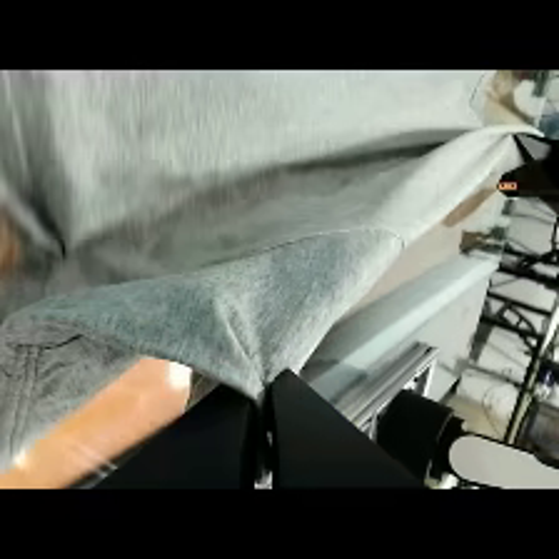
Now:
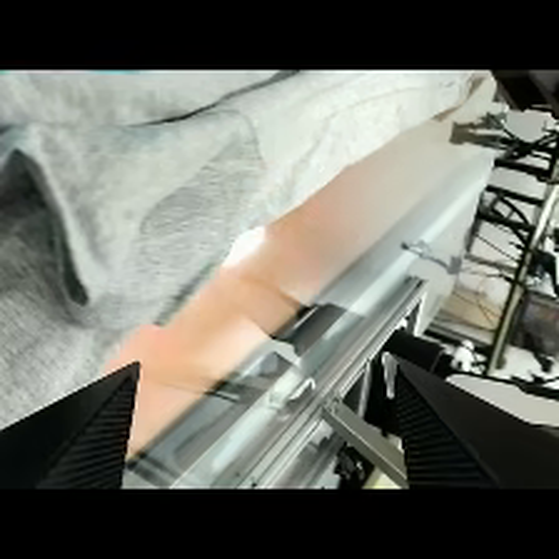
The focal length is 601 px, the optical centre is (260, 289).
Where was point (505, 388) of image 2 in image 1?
[520, 454]
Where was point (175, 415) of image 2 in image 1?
[167, 417]
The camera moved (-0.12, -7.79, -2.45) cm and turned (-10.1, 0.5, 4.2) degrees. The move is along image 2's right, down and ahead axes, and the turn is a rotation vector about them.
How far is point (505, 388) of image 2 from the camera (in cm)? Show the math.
Same point in image 1: (520, 454)
Lens distortion: small
Corrected for the turn = (520, 454) rotated by (10.1, -0.5, -4.2) degrees = (514, 326)
Parallax in y = 326 - 388 = -62 px
Pixels from centre = 326 - 289 = 37 px
Depth = (focal length · move down - pixels from centre · move ahead) / parallax = (601 · (-7.79) - 37 · (-2.45)) / (-62) = (-4681.79 - (-90.65)) / (-62) = -4591.14 / (-62) = 74.1 cm
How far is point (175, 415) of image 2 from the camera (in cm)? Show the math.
Same point in image 1: (167, 417)
Lens distortion: small
Corrected for the turn = (167, 417) rotated by (10.1, -0.5, -4.2) degrees = (169, 316)
Parallax in y = 316 - 415 = -99 px
Pixels from centre = 316 - 289 = 27 px
Depth = (focal length · move down - pixels from centre · move ahead) / parallax = (601 · (-7.79) - 27 · (-2.45)) / (-99) = (-4681.79 - (-66.15)) / (-99) = -4615.64 / (-99) = 46.6 cm
